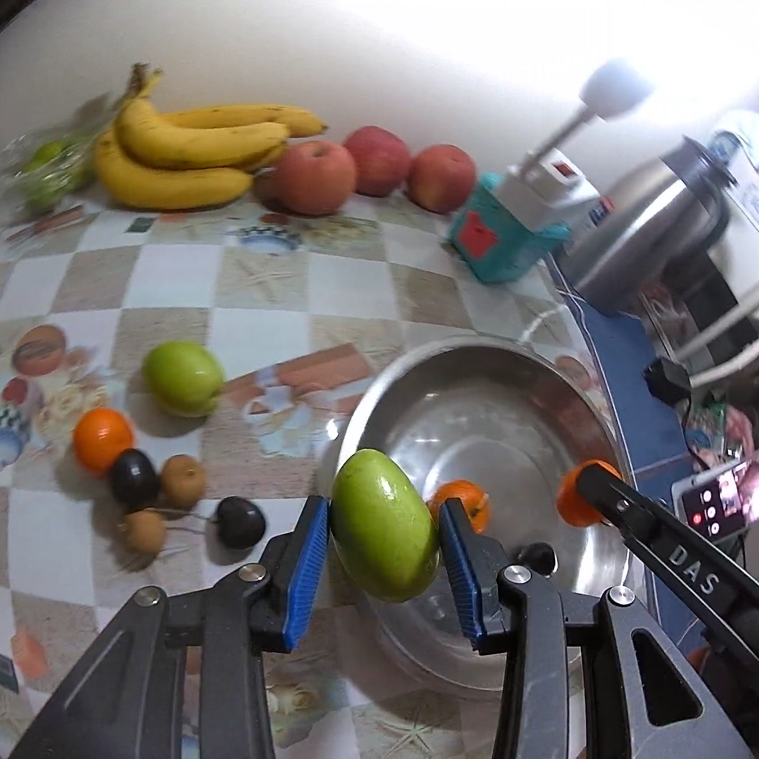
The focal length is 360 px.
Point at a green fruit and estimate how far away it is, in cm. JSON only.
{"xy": [385, 533], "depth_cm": 11.1}
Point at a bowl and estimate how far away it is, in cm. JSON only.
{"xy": [485, 412], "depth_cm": 25.8}
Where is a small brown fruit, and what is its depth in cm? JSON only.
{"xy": [184, 475], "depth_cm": 15.6}
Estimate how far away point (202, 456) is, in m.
0.182
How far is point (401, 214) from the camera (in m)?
0.331
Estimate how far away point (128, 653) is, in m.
0.049
